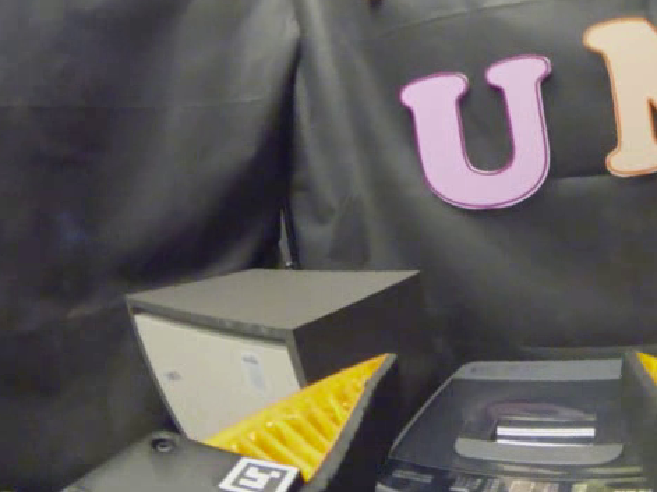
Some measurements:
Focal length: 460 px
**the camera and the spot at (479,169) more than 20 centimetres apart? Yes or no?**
Yes

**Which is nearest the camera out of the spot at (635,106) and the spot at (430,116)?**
The spot at (635,106)

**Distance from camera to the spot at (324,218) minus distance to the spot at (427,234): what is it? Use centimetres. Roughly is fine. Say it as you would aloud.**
Ten centimetres

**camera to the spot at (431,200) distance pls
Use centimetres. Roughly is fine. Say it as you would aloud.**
Fifty-seven centimetres

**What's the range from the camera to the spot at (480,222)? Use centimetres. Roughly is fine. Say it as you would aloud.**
Fifty-four centimetres

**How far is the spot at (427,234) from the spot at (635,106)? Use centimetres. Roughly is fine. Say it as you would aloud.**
Thirty-two centimetres

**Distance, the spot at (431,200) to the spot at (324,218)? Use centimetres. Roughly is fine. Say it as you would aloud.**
Eighteen centimetres

